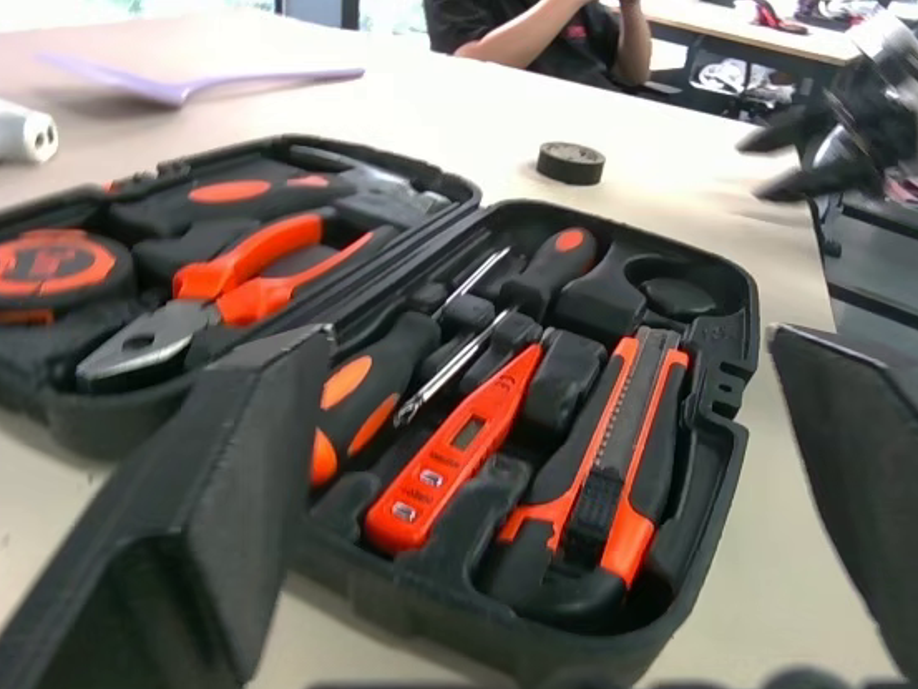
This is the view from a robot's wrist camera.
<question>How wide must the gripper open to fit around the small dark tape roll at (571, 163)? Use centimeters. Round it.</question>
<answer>Something like 5 cm.</answer>
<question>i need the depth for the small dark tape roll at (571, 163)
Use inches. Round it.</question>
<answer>The camera is 18 in from the small dark tape roll at (571, 163).</answer>
